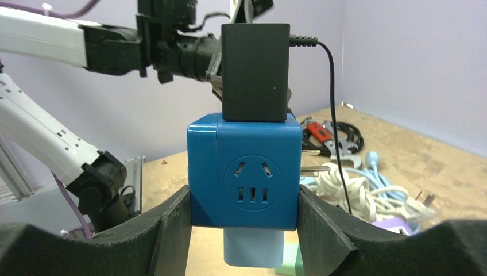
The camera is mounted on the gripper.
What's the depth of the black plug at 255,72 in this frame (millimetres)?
122
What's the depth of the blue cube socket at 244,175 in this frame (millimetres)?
122
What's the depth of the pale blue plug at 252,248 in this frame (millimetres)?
142
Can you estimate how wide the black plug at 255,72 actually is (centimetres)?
3.3
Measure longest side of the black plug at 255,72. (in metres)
0.047
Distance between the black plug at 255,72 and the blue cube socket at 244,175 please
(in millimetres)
51
